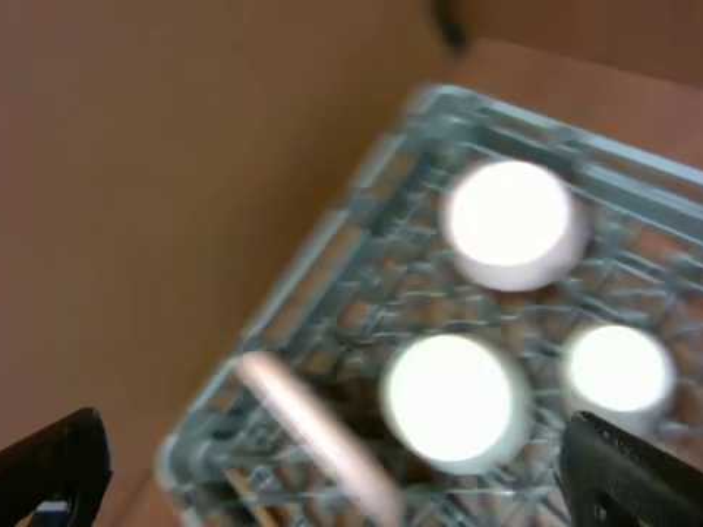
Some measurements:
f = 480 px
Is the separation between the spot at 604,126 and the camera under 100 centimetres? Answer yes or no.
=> yes
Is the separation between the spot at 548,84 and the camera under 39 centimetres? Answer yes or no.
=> no
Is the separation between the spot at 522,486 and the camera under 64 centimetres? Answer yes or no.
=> yes
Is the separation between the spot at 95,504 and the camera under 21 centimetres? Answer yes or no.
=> yes
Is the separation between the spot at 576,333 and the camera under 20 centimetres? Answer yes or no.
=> no
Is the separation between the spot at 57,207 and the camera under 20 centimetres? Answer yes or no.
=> no
